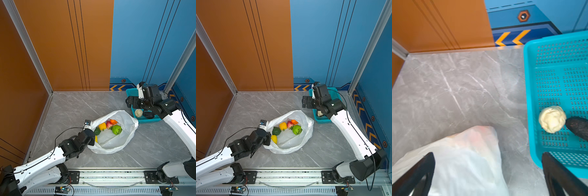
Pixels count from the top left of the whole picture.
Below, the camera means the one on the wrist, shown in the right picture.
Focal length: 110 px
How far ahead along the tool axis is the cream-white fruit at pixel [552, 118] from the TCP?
approximately 0.186 metres

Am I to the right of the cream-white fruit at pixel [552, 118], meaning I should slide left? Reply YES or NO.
NO

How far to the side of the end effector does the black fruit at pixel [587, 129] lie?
0.258 metres to the right

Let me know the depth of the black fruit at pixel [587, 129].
approximately 0.289 metres

